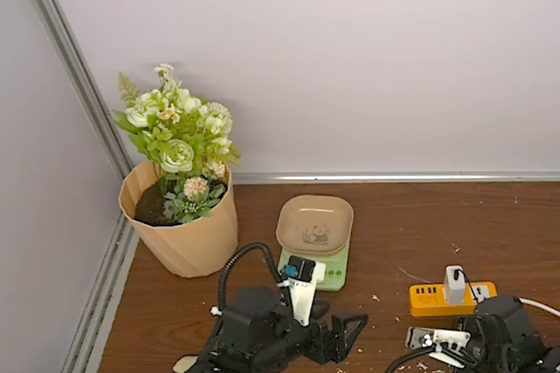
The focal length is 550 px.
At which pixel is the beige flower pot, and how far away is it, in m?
(188, 219), 0.921 m
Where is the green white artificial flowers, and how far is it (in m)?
(187, 141), 0.918 m
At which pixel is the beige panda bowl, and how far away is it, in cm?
(307, 225), 110.3 cm
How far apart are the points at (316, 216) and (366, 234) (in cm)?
11.6
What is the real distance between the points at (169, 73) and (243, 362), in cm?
54.7
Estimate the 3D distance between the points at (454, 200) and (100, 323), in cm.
75.8
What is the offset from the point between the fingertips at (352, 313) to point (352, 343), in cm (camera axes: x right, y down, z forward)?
0.1, 3.2, -6.6
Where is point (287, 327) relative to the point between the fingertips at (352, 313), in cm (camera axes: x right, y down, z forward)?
-8.8, 0.5, -9.2
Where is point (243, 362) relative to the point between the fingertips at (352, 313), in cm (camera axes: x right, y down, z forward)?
-13.2, 3.4, -17.0
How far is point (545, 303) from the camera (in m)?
1.012
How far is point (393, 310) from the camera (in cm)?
101.6
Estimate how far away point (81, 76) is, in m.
1.029
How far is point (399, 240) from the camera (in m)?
1.132
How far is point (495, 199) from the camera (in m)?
1.205
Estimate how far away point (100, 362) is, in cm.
97.3
